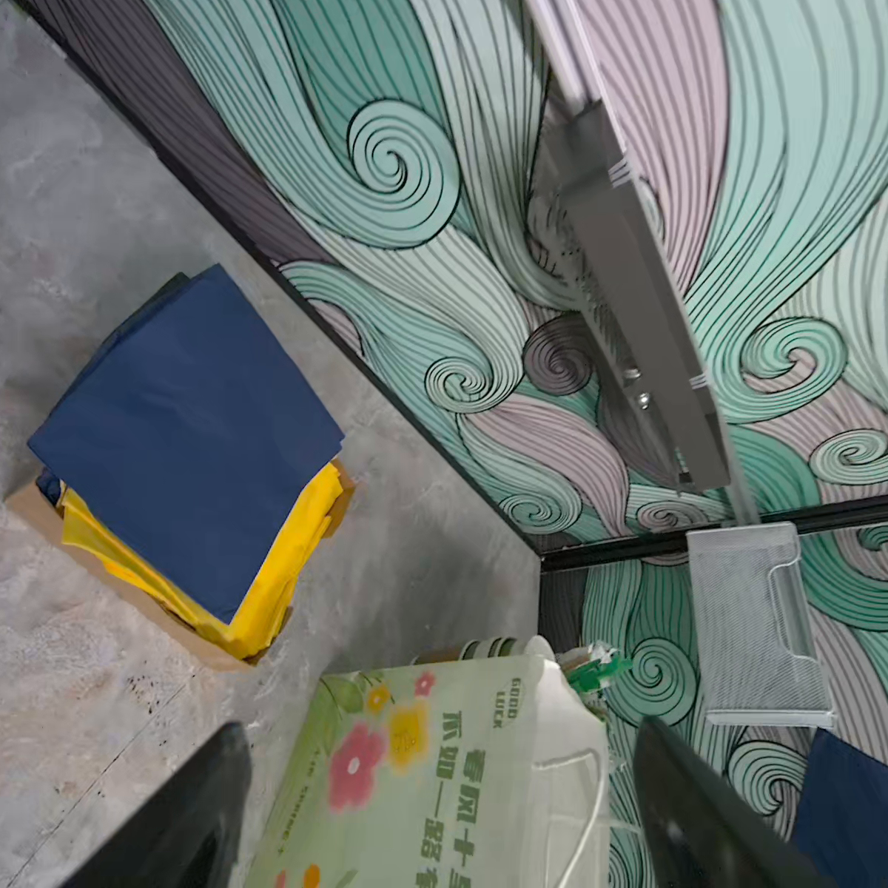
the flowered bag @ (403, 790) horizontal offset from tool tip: Left: 1.1 inches.
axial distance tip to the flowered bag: 6.7 inches.
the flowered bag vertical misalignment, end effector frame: Down: 11.5 inches.
